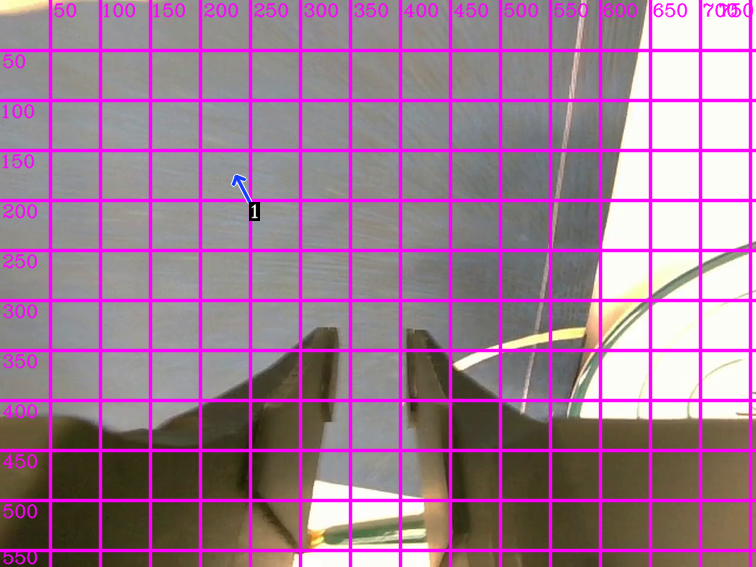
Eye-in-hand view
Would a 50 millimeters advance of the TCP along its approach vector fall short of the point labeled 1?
yes
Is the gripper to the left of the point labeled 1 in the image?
no
